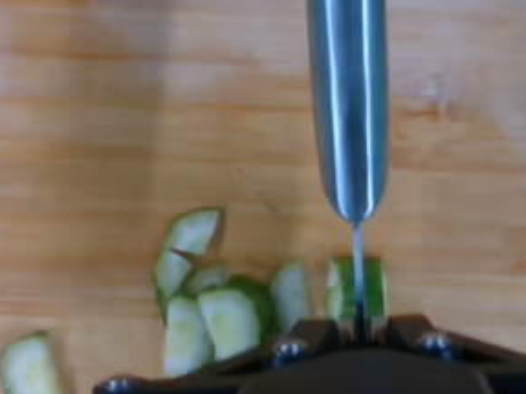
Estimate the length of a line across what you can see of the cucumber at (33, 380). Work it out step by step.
Real size ≈ 2.0 cm
Opposite edges: (4, 389), (57, 373)
Size in the image = √((57 − 4)² + (389 − 373)²) = 55 px
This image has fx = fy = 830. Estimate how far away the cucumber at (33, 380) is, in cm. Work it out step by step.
Distance = focal length × real size ÷ size in the image = 830 × 2.0 ÷ 55 = 30.2 cm
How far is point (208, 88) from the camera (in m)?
0.321
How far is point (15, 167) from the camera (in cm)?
31.6
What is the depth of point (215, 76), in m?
0.321
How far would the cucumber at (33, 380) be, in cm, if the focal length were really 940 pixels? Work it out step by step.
Distance = focal length × real size ÷ size in the image = 940 × 2.0 ÷ 55 = 34.2 cm
